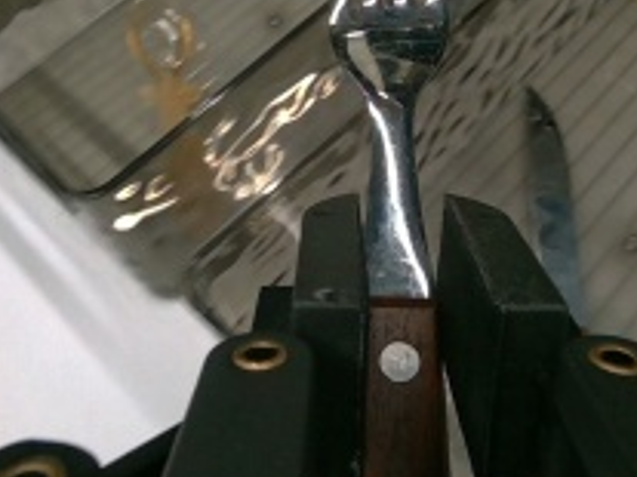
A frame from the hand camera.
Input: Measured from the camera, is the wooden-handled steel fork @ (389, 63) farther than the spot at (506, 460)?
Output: Yes
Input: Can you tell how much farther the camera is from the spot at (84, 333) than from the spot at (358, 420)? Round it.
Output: 0.18 meters
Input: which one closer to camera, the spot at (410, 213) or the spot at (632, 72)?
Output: The spot at (410, 213)
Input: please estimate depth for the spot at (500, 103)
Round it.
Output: 0.27 meters
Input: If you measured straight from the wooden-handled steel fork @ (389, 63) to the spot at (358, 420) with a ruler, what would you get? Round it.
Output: 0.06 meters
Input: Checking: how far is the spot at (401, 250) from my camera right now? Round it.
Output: 0.09 meters
